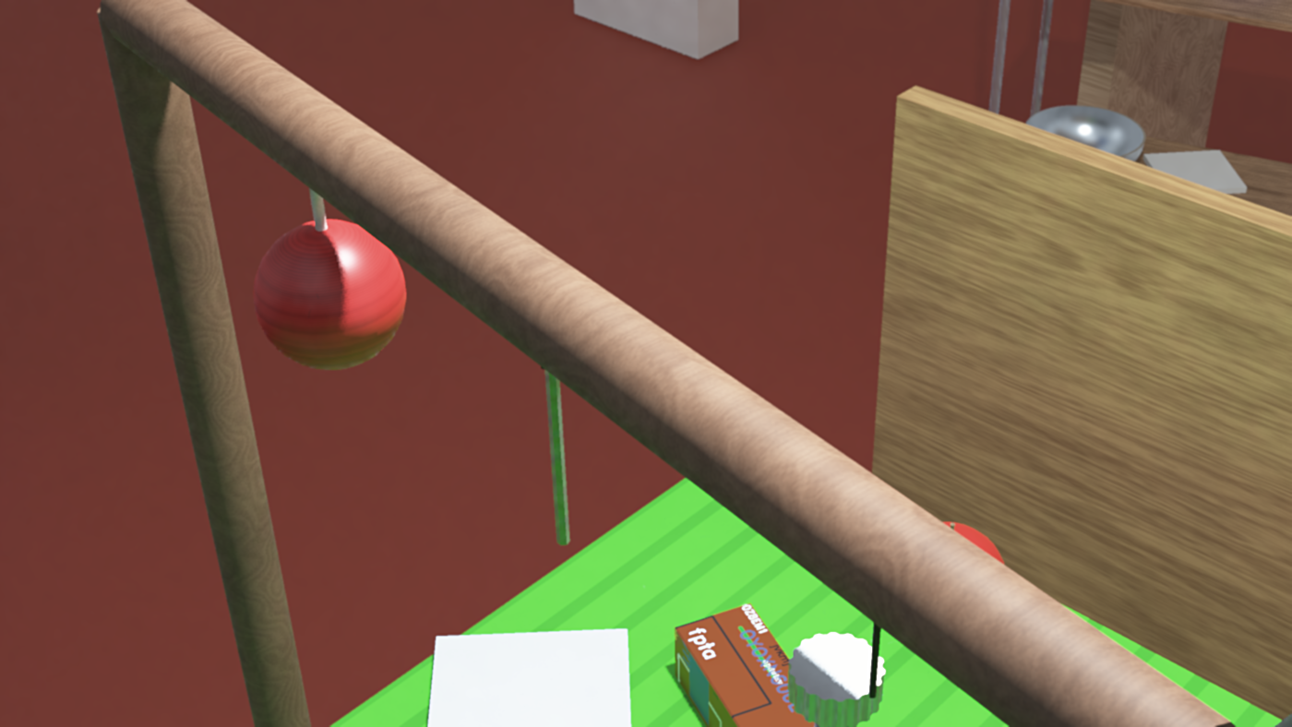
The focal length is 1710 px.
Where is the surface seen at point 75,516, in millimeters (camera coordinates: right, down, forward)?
(-748, 200, 2246)

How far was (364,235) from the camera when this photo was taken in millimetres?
481

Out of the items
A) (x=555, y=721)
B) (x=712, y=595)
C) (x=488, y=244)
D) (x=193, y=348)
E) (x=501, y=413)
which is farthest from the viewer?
(x=501, y=413)

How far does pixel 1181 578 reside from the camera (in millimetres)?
1104

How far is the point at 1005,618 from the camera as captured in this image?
0.942 ft

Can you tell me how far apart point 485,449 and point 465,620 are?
0.336 metres

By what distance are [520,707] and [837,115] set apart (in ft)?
7.781

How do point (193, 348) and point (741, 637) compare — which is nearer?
point (193, 348)

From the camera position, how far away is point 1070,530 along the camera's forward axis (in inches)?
45.41

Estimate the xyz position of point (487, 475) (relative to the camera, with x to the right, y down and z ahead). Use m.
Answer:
(-0.212, 0.150, 2.295)

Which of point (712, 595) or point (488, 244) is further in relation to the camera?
point (712, 595)

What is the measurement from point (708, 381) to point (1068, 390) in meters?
0.800

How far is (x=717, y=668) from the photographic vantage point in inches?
34.35

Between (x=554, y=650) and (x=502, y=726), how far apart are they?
0.059 m

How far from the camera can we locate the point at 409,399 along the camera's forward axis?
244.1cm

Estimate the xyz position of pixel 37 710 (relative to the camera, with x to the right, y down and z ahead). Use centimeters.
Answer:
(-69.7, 39.8, 196.1)

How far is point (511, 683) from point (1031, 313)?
420mm

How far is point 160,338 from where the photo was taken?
8.487 ft

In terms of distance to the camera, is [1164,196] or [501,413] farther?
[501,413]

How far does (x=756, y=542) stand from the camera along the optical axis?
3.305 ft

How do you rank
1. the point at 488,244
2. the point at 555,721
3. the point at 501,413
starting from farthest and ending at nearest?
the point at 501,413, the point at 555,721, the point at 488,244

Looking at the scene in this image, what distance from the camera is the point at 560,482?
1.366 feet

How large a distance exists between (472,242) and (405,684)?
1.871 ft
